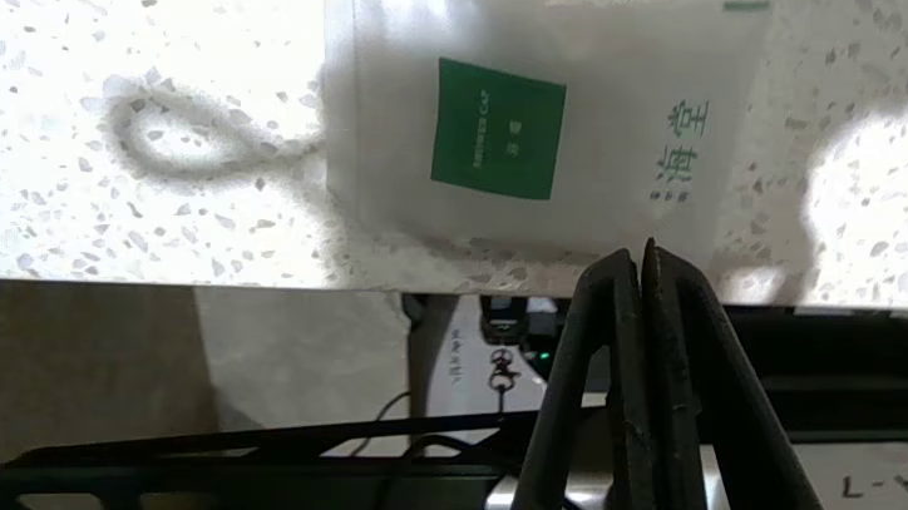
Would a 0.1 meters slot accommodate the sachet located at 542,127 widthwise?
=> Yes
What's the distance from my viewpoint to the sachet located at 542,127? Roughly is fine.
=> 18 centimeters
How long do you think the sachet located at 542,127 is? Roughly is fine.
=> 10 centimeters
